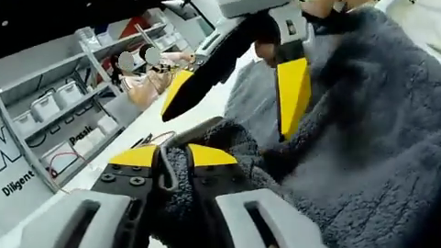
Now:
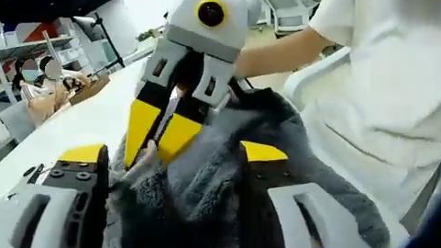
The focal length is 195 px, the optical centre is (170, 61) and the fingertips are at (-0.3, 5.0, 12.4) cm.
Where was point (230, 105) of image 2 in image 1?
[320, 32]
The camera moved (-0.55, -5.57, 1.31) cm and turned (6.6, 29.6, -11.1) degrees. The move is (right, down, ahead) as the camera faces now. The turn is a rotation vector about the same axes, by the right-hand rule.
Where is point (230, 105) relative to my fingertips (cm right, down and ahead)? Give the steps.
Match in image 1: (320, 32)
Lens distortion: too large to triangulate
Depth by eye ≈ 34.2 cm
Right of the camera ≈ 11.1 cm
Down from the camera ≈ 8.1 cm
From the fingertips = (right, down, depth) - fingertips = (11.1, 8.1, 34.2) - (-0.3, 5.0, 12.4) = (11.4, 3.1, 21.8) cm
Between the fingers? no
